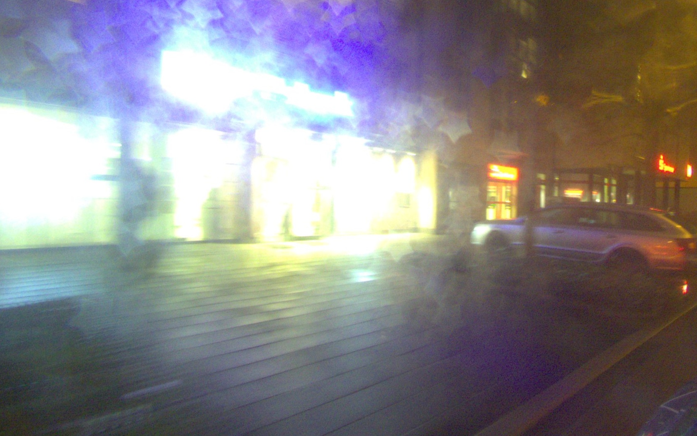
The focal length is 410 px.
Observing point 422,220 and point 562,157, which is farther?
point 562,157

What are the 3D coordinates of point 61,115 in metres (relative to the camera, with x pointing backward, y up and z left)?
(-8.37, 2.05, 5.93)

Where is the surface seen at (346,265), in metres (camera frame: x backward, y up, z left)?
(-8.08, -0.89, 0.03)

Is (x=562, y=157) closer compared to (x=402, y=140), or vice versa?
(x=402, y=140)

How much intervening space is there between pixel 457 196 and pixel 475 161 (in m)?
1.72

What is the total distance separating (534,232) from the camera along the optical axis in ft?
25.5

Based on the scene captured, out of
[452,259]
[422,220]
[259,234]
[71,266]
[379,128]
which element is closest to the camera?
[71,266]

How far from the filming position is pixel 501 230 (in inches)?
410

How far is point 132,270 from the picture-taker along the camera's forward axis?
266 inches

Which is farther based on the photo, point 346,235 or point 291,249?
point 346,235

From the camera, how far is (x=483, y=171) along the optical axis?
56.1 feet

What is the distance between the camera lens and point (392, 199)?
14.6 meters

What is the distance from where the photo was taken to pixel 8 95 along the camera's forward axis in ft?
24.5

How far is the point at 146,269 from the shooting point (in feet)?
22.8

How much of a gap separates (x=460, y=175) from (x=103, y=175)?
40.2 feet

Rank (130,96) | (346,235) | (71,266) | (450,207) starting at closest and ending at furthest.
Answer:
(71,266)
(130,96)
(346,235)
(450,207)

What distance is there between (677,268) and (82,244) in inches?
461

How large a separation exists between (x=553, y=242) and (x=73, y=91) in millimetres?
10707

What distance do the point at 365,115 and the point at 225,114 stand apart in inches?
195

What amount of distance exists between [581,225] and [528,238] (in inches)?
77.7

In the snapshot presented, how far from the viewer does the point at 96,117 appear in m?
8.86

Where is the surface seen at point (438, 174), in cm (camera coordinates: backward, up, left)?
(-1512, 154, -332)

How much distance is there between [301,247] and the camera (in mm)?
9934
